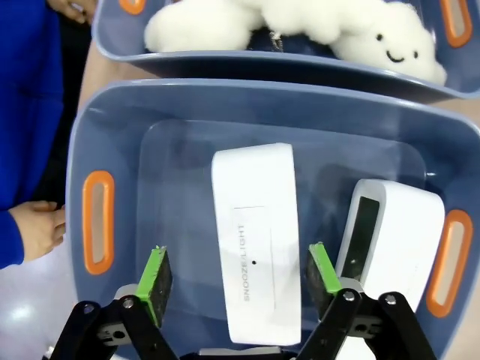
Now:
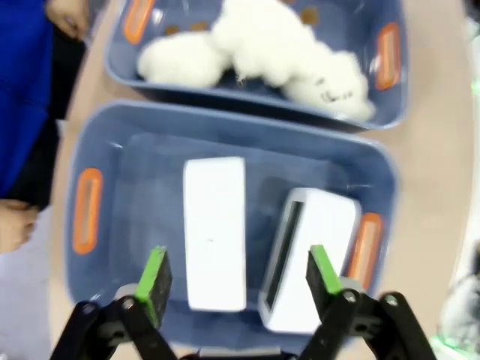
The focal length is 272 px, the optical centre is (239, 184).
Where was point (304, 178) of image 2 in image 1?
[370, 166]
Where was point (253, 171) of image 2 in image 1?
[305, 158]
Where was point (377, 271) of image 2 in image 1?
[465, 286]
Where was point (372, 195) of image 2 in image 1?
[457, 186]
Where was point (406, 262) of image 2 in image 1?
out of view
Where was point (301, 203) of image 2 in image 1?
[374, 201]
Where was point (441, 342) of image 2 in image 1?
out of view
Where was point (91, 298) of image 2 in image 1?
hidden
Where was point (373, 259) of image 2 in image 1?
[460, 269]
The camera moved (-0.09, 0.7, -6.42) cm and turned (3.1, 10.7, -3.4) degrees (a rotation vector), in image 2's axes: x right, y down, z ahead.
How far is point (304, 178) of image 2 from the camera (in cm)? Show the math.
In image 1: (370, 166)
Lens distortion: too large to triangulate
Estimated depth ≈ 29.5 cm
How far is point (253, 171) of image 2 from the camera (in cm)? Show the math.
In image 1: (305, 158)
Lens distortion: small
Corrected for the turn = (305, 158) rotated by (-3.1, -10.7, 3.4) degrees = (254, 176)
Shift in y = 176 - 171 = 5 px, too small to triangulate
Estimated depth ≈ 29.3 cm
